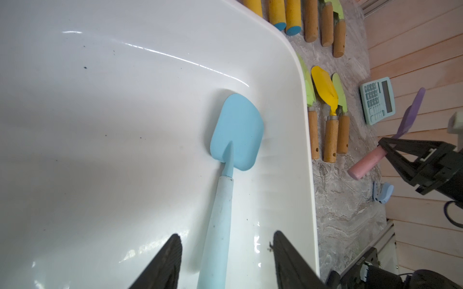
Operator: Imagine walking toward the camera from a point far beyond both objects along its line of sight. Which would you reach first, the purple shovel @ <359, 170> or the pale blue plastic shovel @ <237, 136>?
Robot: the purple shovel
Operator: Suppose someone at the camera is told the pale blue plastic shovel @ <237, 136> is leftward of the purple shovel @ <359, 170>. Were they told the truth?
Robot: yes
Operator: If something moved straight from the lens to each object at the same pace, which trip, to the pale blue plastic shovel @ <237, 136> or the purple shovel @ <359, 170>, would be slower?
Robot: the purple shovel
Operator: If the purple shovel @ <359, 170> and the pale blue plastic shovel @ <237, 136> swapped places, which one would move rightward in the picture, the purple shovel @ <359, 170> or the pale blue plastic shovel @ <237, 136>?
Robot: the pale blue plastic shovel
